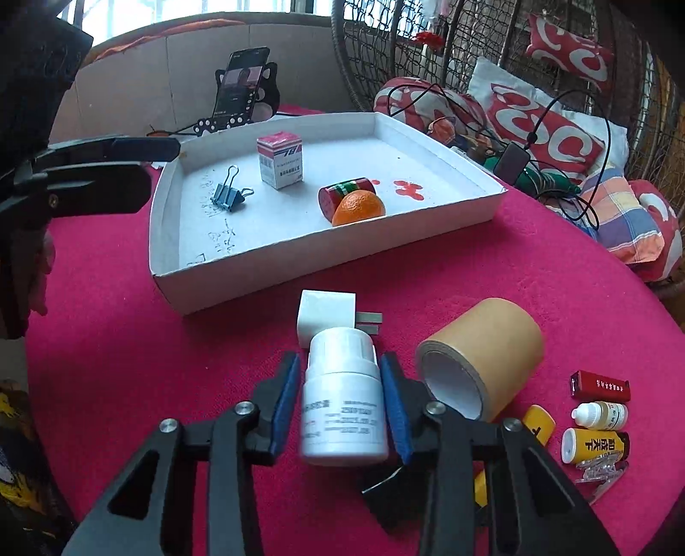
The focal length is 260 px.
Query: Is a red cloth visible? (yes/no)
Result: Yes.
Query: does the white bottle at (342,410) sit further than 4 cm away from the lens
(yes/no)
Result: Yes.
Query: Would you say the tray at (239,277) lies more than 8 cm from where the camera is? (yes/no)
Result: Yes.
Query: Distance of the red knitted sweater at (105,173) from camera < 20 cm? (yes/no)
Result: Not in frame.
